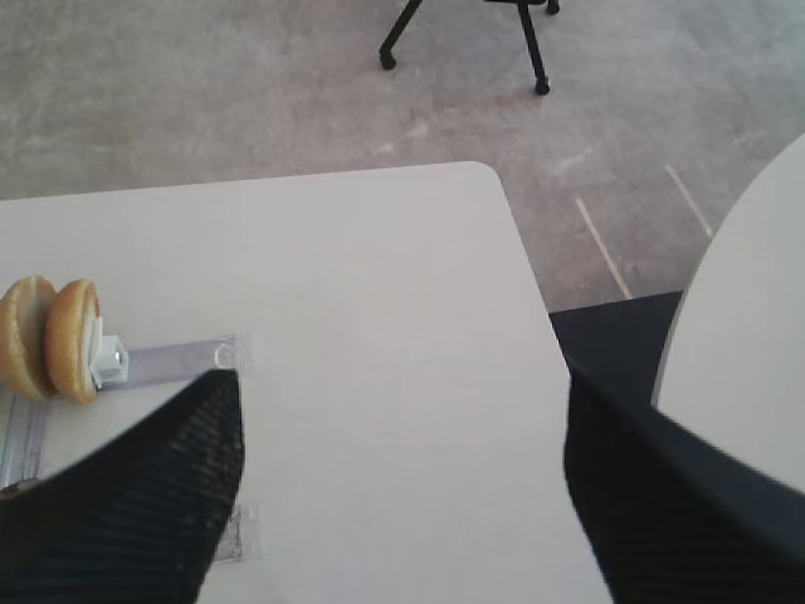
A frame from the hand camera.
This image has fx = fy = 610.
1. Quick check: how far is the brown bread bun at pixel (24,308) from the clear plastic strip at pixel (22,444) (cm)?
Roughly 11.4 cm.
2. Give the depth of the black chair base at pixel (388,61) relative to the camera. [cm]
Roughly 211.1 cm.
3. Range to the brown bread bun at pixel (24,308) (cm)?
Roughly 44.7 cm.
